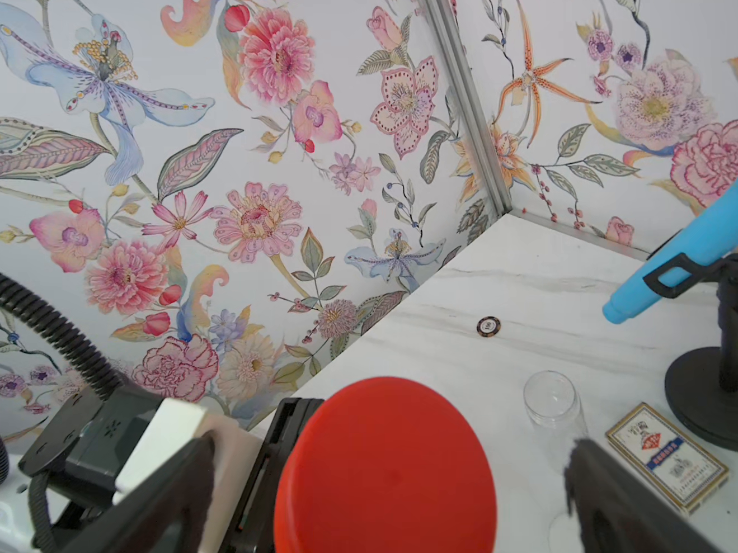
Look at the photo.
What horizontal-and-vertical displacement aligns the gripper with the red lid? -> 0.1 in to the left / 0.8 in down
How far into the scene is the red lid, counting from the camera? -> 4.2 in
